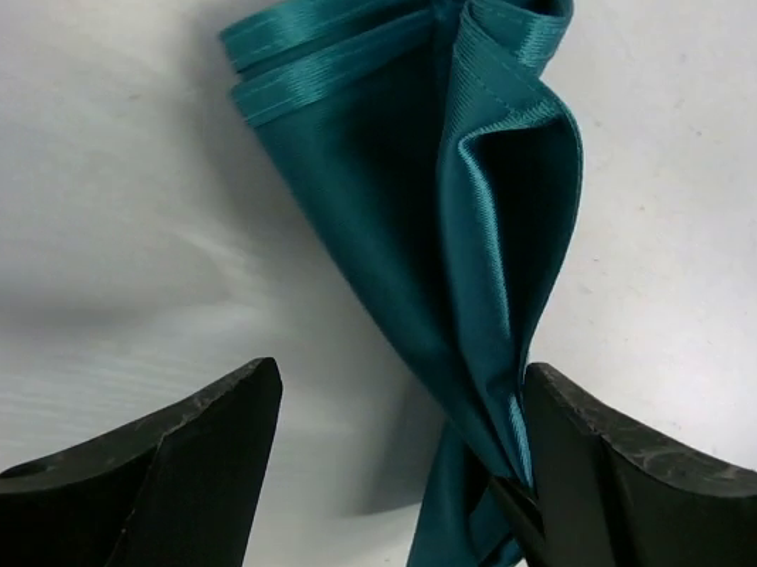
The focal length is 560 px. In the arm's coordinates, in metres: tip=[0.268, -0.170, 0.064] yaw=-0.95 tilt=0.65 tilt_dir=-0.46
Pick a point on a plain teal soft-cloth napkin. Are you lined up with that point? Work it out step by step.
Plain teal soft-cloth napkin: pixel (393, 97)
Going straight down, the gripper lands at: (323, 294)
Gap right in the picture ≈ 0.019 m
Gap up in the picture ≈ 0.063 m
Picture right, in the arm's axes = (cos(yaw), sin(yaw)) = (cos(-0.95), sin(-0.95)) = (0.582, -0.813)
Picture up, in the arm's axes = (-sin(yaw), cos(yaw)) = (0.813, 0.582)
Move = gap right · picture right + gap up · picture up = 0.019 · (0.582, -0.813) + 0.063 · (0.813, 0.582) = (0.062, 0.021) m
Target = tip + move = (0.268, -0.170) + (0.062, 0.021) = (0.330, -0.149) m
Distance to move = √(0.062² + 0.021²) = 0.065 m
Lined up (within 0.02 m)? 0.065 ≥ 0.02, so no
